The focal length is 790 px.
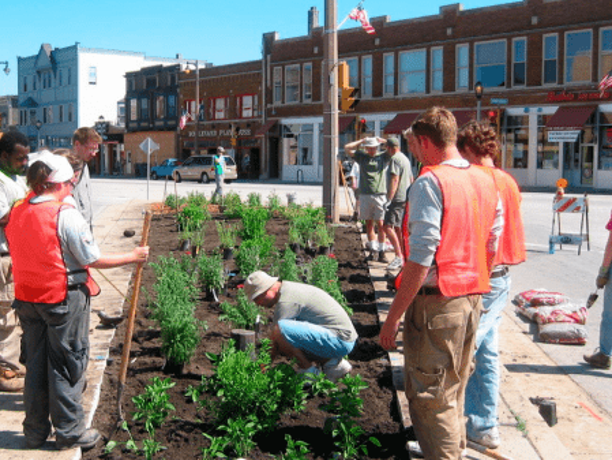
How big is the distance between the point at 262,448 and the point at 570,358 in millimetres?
4139

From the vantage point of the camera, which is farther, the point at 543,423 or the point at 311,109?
the point at 311,109

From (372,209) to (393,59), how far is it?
1520 inches

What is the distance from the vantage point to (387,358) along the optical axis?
6708 mm

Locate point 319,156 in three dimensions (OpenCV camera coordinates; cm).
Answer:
(91, -497, 5330)

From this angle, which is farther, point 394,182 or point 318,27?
point 318,27

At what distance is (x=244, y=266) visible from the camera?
9.29 meters

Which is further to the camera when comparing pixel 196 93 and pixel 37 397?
pixel 196 93

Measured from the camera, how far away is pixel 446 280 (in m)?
3.99

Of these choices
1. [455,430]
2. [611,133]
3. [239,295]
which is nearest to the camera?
[455,430]

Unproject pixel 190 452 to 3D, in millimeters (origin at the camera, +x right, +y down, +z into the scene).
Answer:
(-682, 1308, 4612)

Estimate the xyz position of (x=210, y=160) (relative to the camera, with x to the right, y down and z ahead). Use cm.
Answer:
(-647, -472, 5321)

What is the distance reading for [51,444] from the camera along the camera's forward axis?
15.6 ft

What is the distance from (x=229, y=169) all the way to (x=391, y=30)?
1332 centimetres

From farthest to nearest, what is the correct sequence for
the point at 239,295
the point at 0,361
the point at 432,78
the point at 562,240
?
the point at 432,78 → the point at 562,240 → the point at 239,295 → the point at 0,361

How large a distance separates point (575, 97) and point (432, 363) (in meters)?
39.1

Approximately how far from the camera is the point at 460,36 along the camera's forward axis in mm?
45097

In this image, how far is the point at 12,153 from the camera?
596 centimetres

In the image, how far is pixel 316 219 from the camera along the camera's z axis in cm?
1427

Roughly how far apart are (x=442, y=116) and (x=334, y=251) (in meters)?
8.44

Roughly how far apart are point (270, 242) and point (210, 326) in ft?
11.9

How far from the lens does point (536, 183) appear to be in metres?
41.7

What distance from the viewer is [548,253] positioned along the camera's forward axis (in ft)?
49.1
